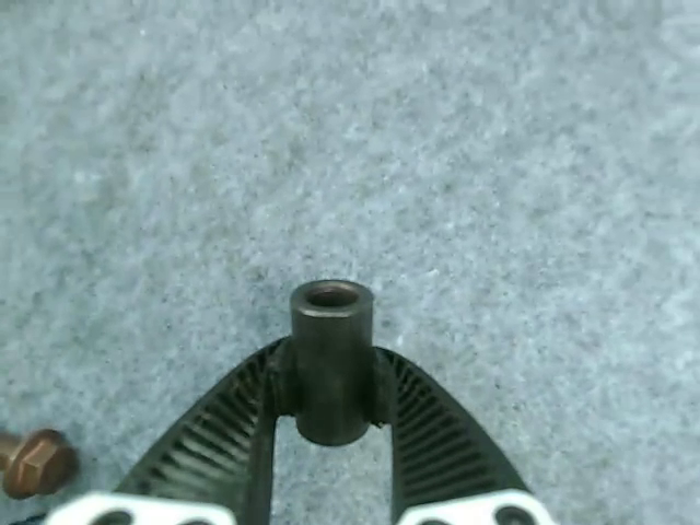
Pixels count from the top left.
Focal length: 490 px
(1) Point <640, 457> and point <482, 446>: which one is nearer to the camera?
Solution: point <482, 446>
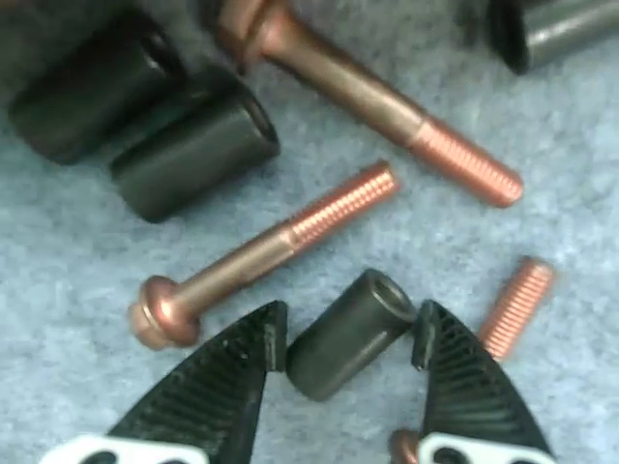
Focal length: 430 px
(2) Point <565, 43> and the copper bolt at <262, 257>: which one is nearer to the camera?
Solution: point <565, 43>
